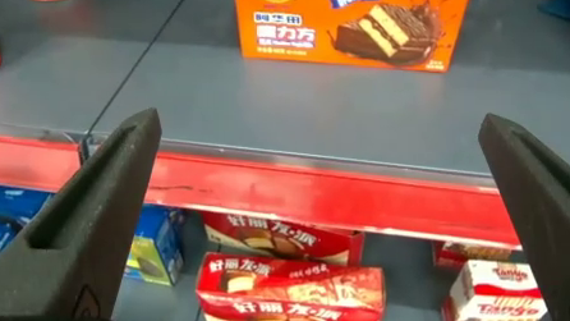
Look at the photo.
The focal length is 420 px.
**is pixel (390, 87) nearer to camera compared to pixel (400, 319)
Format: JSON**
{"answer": true}

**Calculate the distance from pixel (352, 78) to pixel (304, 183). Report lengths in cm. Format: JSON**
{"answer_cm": 11.7}

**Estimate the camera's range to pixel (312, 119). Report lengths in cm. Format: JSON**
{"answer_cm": 32.1}

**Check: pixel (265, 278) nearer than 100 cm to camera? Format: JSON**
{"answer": true}

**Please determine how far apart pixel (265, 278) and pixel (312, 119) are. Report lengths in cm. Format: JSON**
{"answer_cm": 27.5}

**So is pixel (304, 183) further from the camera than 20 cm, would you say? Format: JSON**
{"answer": true}

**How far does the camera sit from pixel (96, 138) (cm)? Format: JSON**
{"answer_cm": 31.1}

